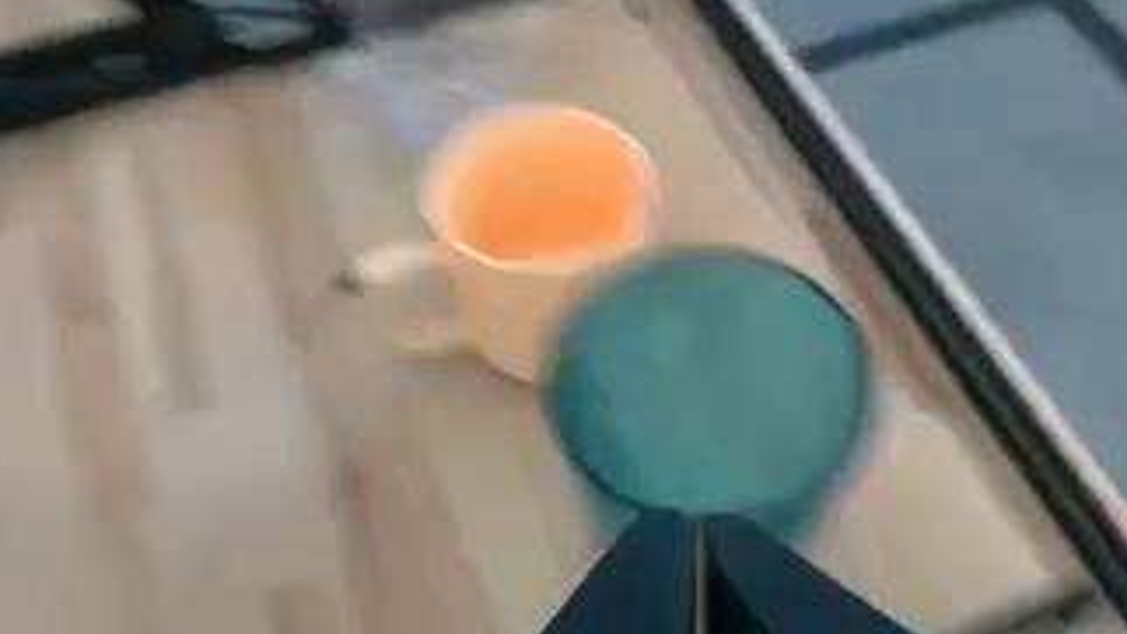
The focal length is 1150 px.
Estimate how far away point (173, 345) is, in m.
0.690
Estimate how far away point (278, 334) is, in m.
0.692
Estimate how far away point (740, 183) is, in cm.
73.3
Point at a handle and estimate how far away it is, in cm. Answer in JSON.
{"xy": [393, 264], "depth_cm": 54.1}
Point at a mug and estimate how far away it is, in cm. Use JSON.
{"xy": [540, 187], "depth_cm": 47.4}
